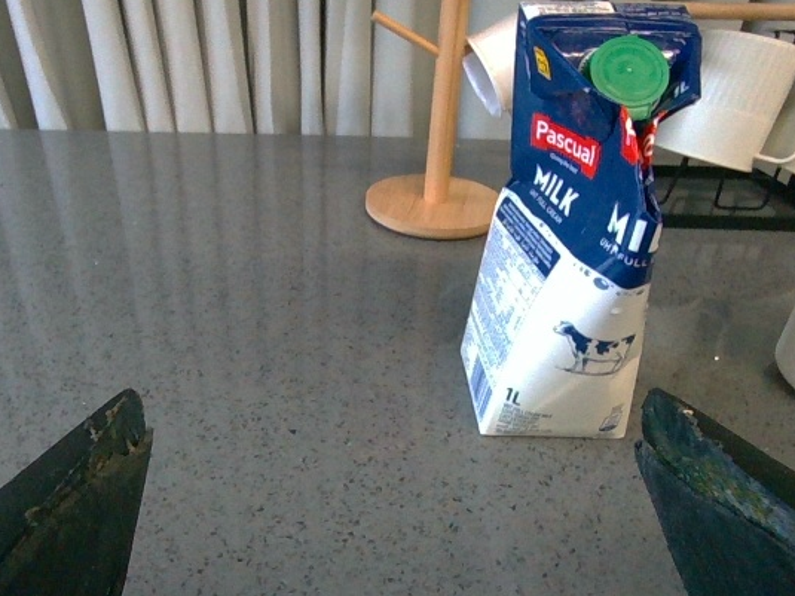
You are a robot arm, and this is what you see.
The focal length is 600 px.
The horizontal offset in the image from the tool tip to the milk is 0.093 m right.
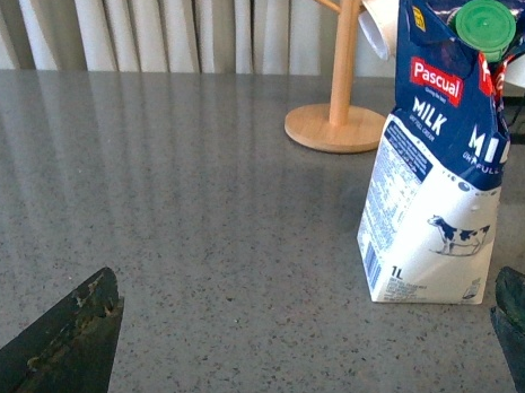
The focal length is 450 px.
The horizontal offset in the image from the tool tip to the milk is 0.092 m right.
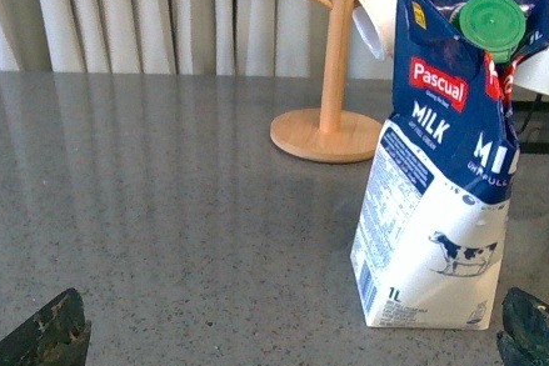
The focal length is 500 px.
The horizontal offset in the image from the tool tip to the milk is 0.093 m right.
